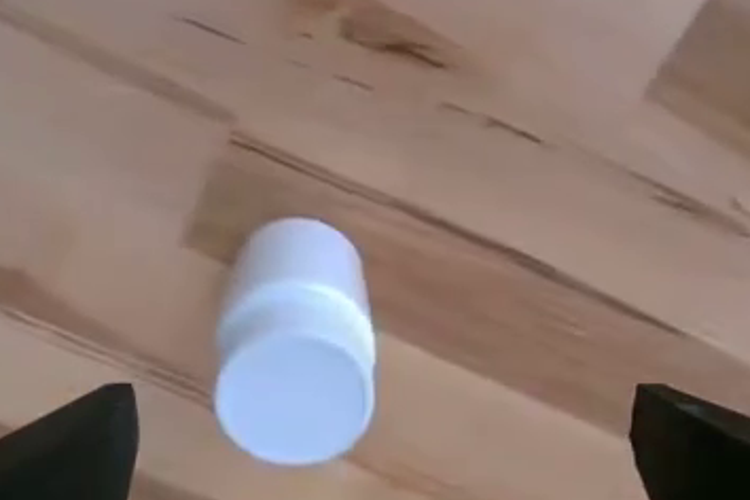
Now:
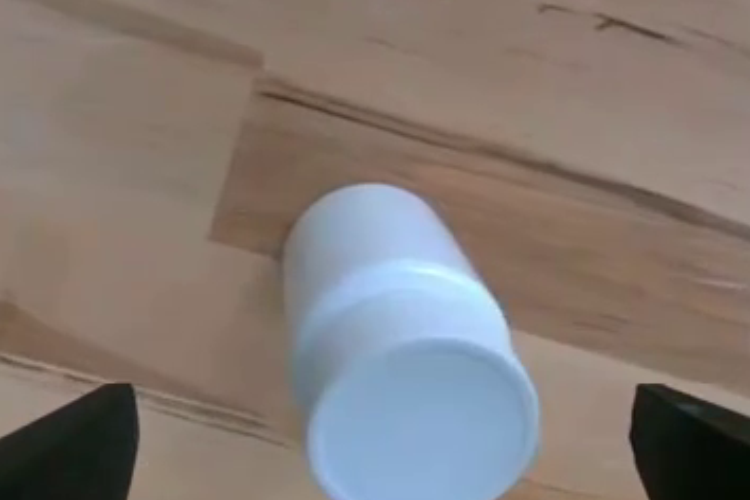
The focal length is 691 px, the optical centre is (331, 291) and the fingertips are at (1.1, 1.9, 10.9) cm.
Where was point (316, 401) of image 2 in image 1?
[221, 369]
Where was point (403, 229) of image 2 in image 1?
[316, 257]
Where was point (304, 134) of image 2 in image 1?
[260, 175]
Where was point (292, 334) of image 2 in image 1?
[219, 321]
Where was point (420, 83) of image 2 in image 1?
[352, 150]
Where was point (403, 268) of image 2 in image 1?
[300, 285]
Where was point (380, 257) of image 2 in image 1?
[287, 275]
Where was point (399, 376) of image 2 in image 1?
[280, 358]
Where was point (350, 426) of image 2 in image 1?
[246, 389]
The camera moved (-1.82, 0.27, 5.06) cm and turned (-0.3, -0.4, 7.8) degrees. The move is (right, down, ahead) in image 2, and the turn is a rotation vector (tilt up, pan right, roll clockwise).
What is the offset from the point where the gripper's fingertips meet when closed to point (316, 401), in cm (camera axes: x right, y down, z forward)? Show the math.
In image 1: (221, 369)
Lens distortion: small
With the camera's turn undone = (221, 369) rotated by (0.3, 0.4, -7.8) degrees = (237, 379)
Shift in x = 237 − 316 = -79 px
Pixels from centre = 237 − 331 = -94 px
Depth = (focal length × move right − pixels from centre × move ahead) / shift = (691 × (-1.82) − (-94) × 5.06) / (-79) = (-1257.62 − (-475.64)) / (-79) = -781.98 / (-79) = 9.9 cm
Right of the camera = (x − centre x) × depth / focal length = (316 − 331) × 9.9 / 691 = -0.2 cm
Down from the camera = (y − centre y) × depth / focal length = (401 − 291) × 9.9 / 691 = 1.6 cm
Offset = (right, down, depth) − fingertips = (-0.2, 1.6, 9.9) − (1.1, 1.9, 10.9) = (-1.3, -0.3, -1.0) cm
Between the fingers? yes
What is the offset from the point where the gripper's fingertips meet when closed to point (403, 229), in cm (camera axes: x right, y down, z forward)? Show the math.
In image 1: (316, 257)
Lens distortion: small
With the camera's turn undone = (316, 257) rotated by (0.3, 0.4, -7.8) degrees = (316, 255)
Shift in x = 316 − 403 = -87 px
Pixels from centre = 316 − 331 = -15 px
Depth = (focal length × move right − pixels from centre × move ahead) / shift = (691 × (-1.82) − (-15) × 5.06) / (-87) = (-1257.62 − (-75.9)) / (-87) = -1181.72 / (-87) = 13.6 cm
Right of the camera = (x − centre x) × depth / focal length = (403 − 331) × 13.6 / 691 = 1.4 cm
Down from the camera = (y − centre y) × depth / focal length = (229 − 291) × 13.6 / 691 = -1.2 cm
Offset = (right, down, depth) − fingertips = (1.4, -1.2, 13.6) − (1.1, 1.9, 10.9) = (0.3, -3.1, 2.7) cm
Between the fingers? no
